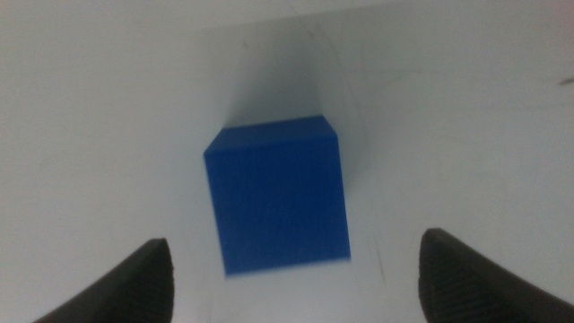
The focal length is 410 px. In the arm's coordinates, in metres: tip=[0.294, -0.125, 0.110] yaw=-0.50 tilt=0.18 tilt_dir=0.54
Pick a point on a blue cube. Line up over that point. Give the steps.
Blue cube: pixel (279, 197)
Where the gripper would land: (290, 231)
Offset right in the picture ~ -0.004 m
Offset up in the picture ~ 0.013 m
Picture right, in the arm's axes = (cos(yaw), sin(yaw)) = (cos(-0.50), sin(-0.50)) = (0.878, -0.479)
Picture up, in the arm's axes = (-sin(yaw), cos(yaw)) = (0.479, 0.878)
Move = offset right * picture right + offset up * picture up = -0.004 * (0.878, -0.479) + 0.013 * (0.479, 0.878) = (0.003, 0.013) m
New position = tip + move = (0.294, -0.125) + (0.003, 0.013) = (0.297, -0.112) m
Distance to move = sqrt(0.003**2 + 0.013**2) = 0.013 m
Lined up to begin with (within 0.02 m)? 0.013 < 0.02, so yes
